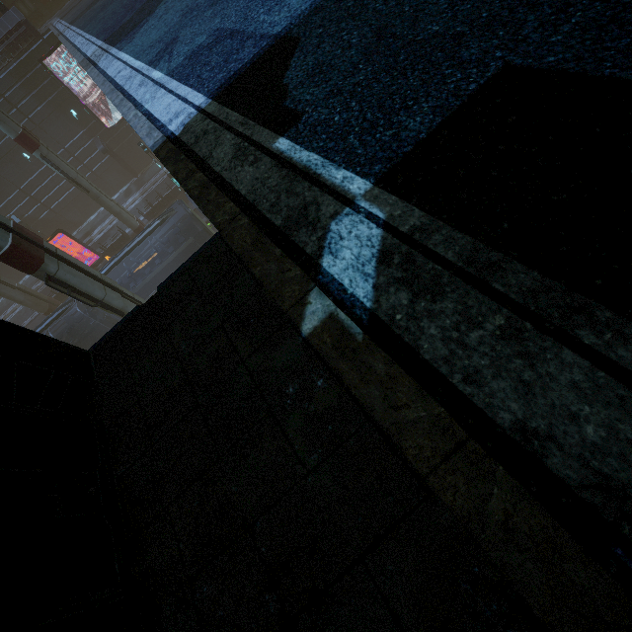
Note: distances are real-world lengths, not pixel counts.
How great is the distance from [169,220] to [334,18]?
28240mm

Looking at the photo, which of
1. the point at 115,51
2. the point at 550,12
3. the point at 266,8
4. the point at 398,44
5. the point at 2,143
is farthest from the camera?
the point at 2,143

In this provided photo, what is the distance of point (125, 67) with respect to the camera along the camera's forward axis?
25.1 feet

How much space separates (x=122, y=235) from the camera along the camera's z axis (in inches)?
1156

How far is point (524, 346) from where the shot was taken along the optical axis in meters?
1.48

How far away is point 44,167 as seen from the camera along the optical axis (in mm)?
31531

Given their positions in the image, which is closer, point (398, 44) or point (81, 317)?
point (398, 44)

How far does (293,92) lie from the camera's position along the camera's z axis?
3.56 m

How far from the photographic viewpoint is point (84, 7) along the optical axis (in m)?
21.1

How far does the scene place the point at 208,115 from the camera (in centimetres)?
426

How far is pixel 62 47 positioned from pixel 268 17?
36138 mm

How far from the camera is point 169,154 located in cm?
415

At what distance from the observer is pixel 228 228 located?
2.85m

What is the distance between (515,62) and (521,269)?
182cm

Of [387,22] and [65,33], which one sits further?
[65,33]

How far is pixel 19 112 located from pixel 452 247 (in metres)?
42.2

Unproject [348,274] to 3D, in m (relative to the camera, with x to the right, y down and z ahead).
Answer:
(0.22, -0.28, 2.13)

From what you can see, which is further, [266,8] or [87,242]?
[87,242]

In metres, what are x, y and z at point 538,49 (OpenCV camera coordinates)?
(1.63, -1.95, 2.31)

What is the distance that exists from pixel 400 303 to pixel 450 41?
262 cm

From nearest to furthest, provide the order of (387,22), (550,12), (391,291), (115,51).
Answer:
(391,291) < (550,12) < (387,22) < (115,51)

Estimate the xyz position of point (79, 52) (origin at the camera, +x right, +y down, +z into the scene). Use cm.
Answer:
(-898, -999, 1199)

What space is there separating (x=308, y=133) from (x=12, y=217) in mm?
38974
